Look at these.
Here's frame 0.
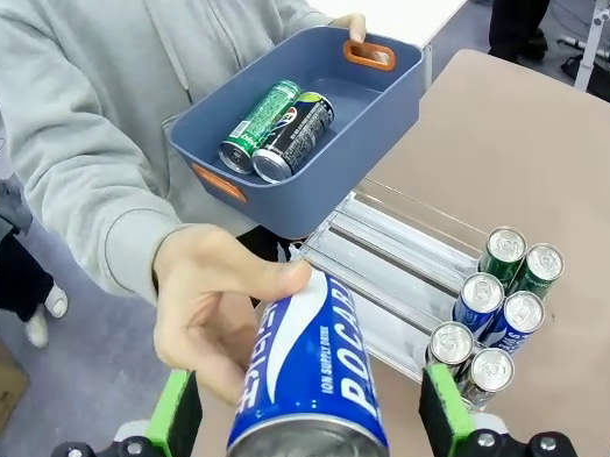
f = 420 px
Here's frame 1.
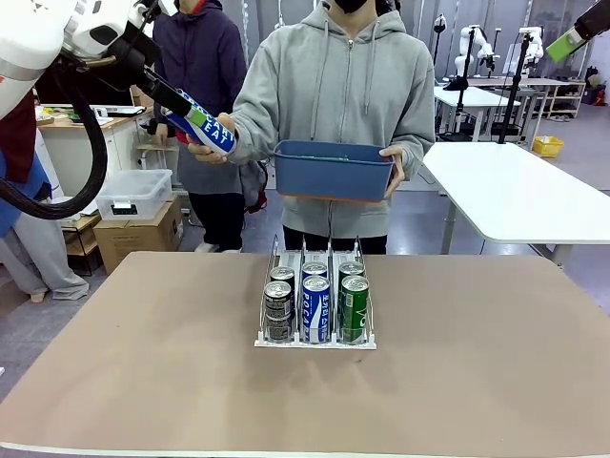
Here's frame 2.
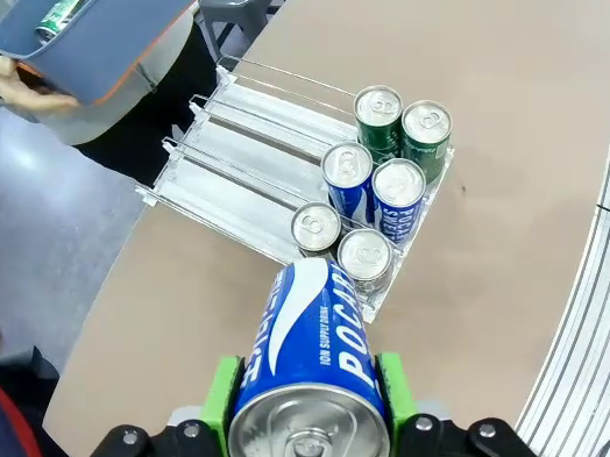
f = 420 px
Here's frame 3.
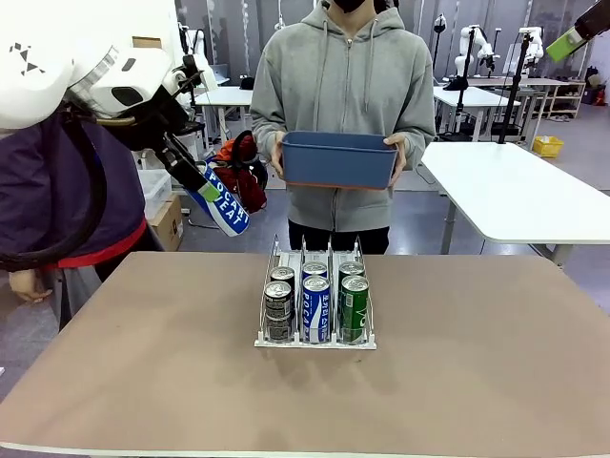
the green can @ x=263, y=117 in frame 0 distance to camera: 48.6 centimetres
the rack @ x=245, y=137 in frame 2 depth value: 60.6 centimetres
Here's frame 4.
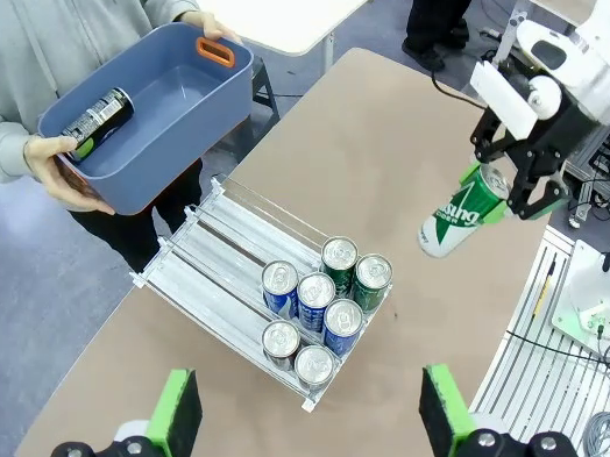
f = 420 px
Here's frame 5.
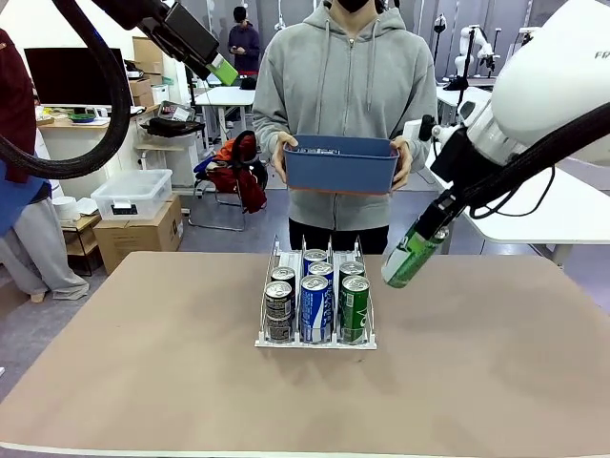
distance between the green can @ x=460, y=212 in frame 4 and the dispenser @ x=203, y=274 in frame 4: 44.4 centimetres
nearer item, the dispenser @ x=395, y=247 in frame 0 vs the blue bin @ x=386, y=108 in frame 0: The blue bin
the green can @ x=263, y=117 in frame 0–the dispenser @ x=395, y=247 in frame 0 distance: 31.1 centimetres
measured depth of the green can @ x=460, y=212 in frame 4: 46.0 centimetres
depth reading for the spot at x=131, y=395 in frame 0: 151.2 centimetres
